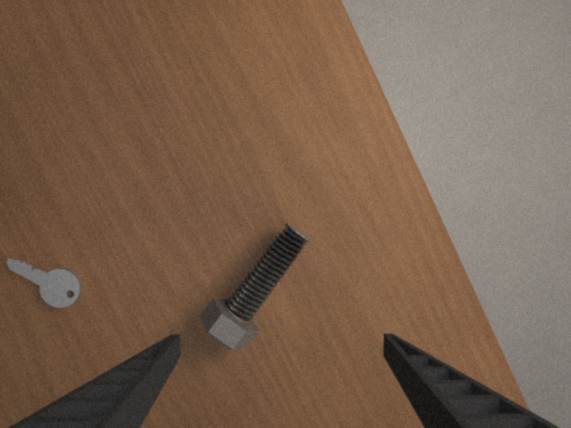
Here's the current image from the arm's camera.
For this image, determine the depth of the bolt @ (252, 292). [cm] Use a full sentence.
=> The camera sees the bolt @ (252, 292) at a depth of 19.1 centimeters.
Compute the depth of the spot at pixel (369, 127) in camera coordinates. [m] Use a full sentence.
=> In camera coordinates, the spot at pixel (369, 127) has a depth of 0.207 meters.
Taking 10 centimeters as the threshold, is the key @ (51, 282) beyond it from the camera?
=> Yes
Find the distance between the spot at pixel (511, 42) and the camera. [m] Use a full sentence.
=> Looking through the camera, the spot at pixel (511, 42) is about 0.834 meters away.
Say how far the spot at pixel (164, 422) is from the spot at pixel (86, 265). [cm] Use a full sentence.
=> The spot at pixel (164, 422) and the spot at pixel (86, 265) are 9.4 centimeters apart.
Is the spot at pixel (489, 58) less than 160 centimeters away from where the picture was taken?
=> Yes
